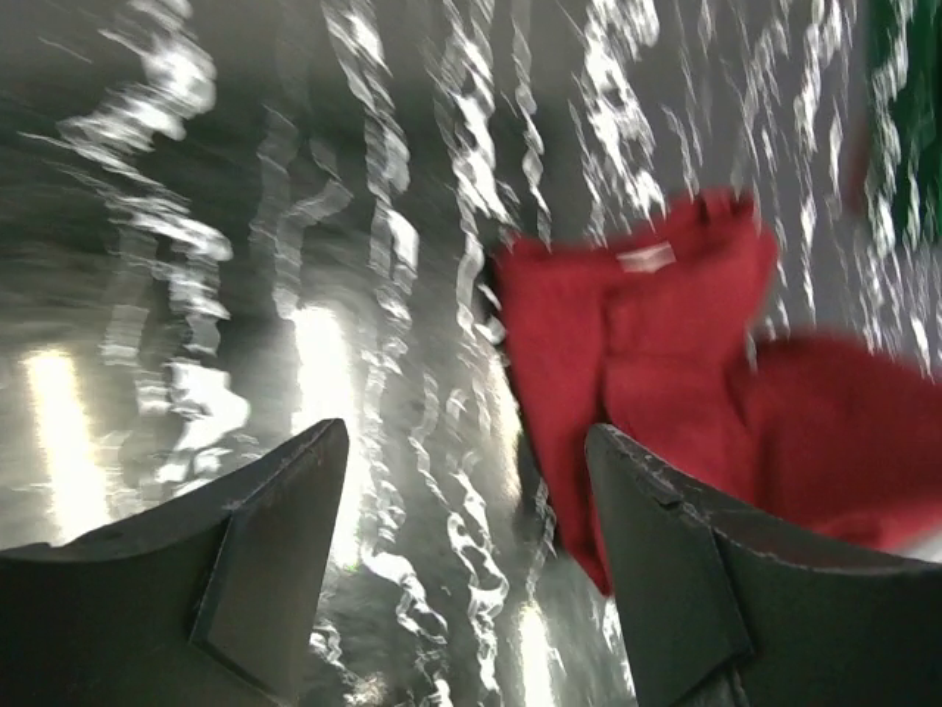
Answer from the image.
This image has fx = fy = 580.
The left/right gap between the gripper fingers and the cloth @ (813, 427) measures 232 mm right.
